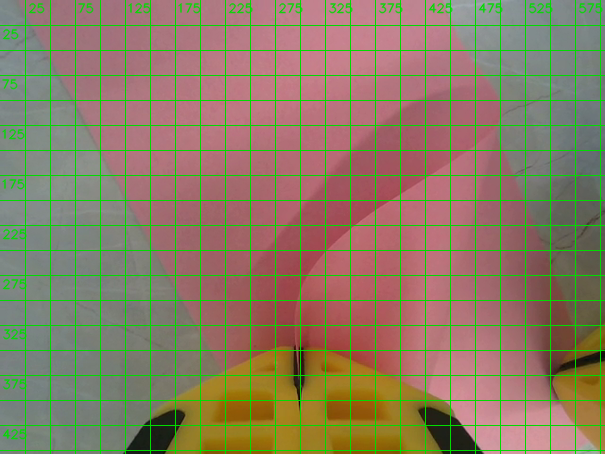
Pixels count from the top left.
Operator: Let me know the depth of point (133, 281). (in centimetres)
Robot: Relative to the camera, point (133, 281) sits at a depth of 8.7 centimeters.
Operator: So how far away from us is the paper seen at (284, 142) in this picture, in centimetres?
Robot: The camera sees the paper seen at (284, 142) at a depth of 9.1 centimeters.
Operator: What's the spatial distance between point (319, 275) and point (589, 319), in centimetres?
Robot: distance from point (319, 275) to point (589, 319) is roughly 8.6 centimeters
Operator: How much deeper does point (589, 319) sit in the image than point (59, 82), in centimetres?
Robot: Point (589, 319) sits deeper in the scene than point (59, 82), by 3.0 centimeters.
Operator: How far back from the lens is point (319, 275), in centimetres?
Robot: The scene depth at point (319, 275) is 9.5 centimeters.
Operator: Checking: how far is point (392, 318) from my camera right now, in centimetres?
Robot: Along the camera's viewing axis, point (392, 318) is 9.9 centimeters out.
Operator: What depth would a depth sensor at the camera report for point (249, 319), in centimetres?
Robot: Point (249, 319) is at a depth of 9.2 centimeters.
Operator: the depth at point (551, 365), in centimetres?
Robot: The photo places point (551, 365) at a depth of 10.9 centimeters.
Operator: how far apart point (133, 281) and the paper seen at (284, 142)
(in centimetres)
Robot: The 3D distance between point (133, 281) and the paper seen at (284, 142) comes to 4.9 centimeters.
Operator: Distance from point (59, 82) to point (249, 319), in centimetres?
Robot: distance from point (249, 319) to point (59, 82) is roughly 7.0 centimeters
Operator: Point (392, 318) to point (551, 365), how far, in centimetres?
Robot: From point (392, 318) to point (551, 365) it is 5.4 centimeters.
